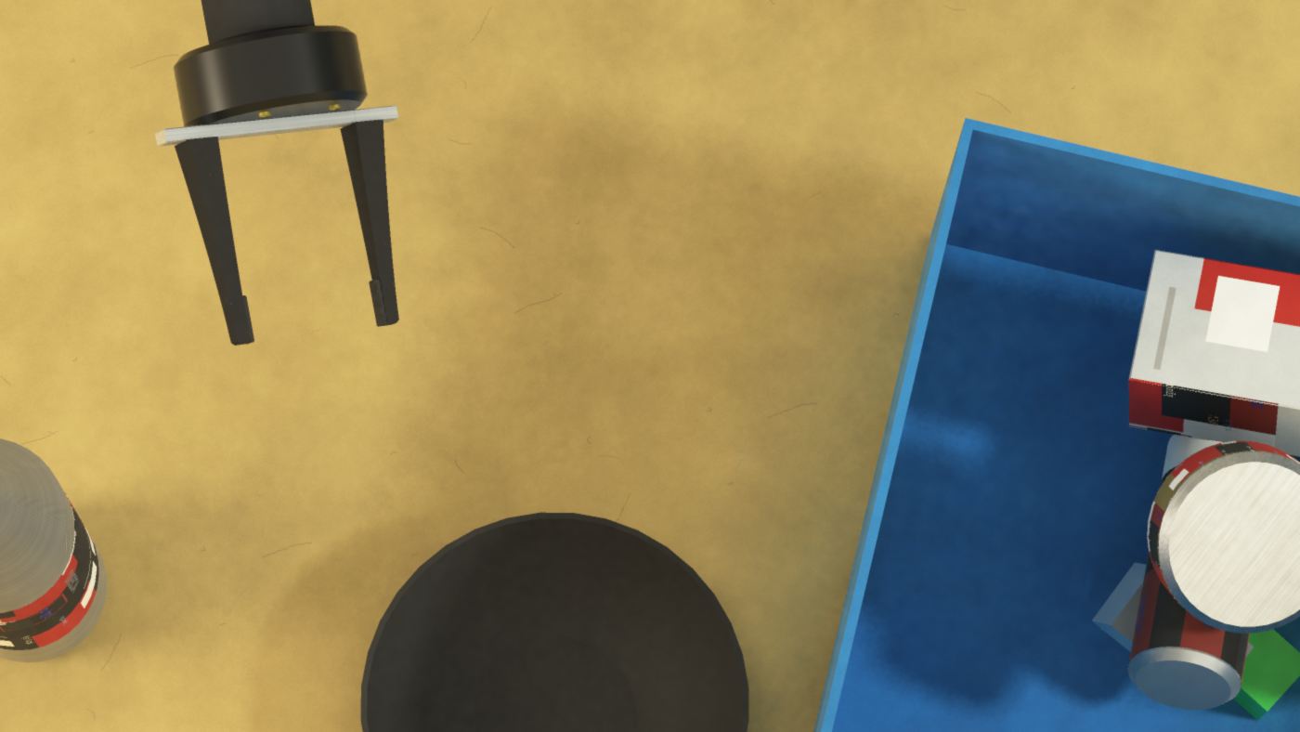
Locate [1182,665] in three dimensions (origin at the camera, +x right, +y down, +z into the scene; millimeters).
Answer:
(247, 139, 2180)

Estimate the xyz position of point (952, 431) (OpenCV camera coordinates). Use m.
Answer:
(0.151, 0.033, 2.349)

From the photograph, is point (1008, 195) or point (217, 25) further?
point (1008, 195)

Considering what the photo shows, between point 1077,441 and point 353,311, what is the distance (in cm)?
36.8

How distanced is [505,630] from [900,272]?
26.9 centimetres

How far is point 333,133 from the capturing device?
93.73 inches

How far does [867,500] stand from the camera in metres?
2.344

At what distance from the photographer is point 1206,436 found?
7.327 ft

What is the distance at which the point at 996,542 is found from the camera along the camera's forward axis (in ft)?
7.669

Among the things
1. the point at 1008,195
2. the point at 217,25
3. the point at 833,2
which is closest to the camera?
the point at 217,25

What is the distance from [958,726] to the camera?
2.318m

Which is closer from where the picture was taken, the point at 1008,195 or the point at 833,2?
the point at 1008,195

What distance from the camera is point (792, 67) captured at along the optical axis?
239.1 cm

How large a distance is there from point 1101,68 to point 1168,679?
1.176 ft

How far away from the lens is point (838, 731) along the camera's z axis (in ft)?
7.599

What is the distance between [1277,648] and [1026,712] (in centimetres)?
12.7

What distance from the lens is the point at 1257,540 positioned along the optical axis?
7.050ft
